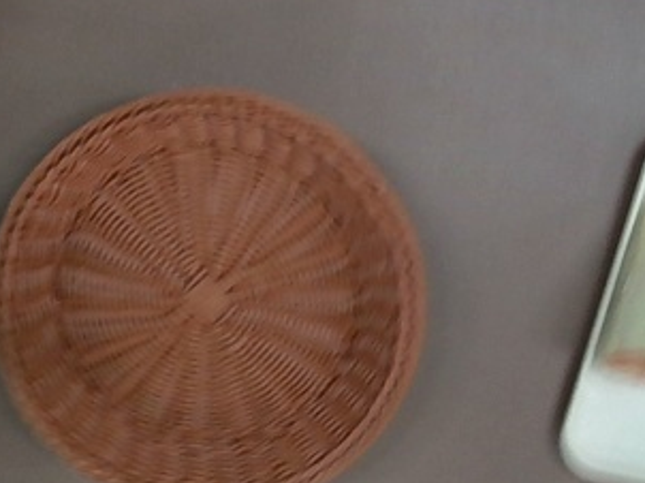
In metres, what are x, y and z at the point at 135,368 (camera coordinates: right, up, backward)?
(-0.138, -0.094, -0.599)

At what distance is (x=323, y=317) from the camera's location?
1.991 ft

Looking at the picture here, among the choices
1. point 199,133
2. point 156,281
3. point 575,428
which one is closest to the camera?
point 199,133

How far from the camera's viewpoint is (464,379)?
63.5 centimetres

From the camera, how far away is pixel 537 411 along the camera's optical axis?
2.111 feet

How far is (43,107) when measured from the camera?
57.6cm

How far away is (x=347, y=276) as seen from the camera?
60.1 centimetres

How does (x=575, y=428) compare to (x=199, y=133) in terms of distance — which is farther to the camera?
(x=575, y=428)

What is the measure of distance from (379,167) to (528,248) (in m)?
0.124

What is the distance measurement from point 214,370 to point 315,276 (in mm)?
102

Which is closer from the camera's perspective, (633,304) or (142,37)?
(142,37)

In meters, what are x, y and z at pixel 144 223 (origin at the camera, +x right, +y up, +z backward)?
(-0.128, 0.013, -0.582)

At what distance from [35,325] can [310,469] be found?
0.716 feet

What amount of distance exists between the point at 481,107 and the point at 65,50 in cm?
29.6

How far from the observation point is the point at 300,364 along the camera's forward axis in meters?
0.611

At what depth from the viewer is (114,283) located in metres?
0.587

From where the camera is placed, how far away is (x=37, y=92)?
574 mm

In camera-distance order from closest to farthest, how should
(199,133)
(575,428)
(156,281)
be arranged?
1. (199,133)
2. (156,281)
3. (575,428)

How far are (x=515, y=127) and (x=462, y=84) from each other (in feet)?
0.160

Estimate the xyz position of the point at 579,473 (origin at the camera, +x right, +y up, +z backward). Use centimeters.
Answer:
(19.4, -17.7, -65.4)

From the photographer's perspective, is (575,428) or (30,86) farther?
(575,428)

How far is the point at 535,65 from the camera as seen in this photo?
601 mm

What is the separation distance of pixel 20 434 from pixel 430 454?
316mm
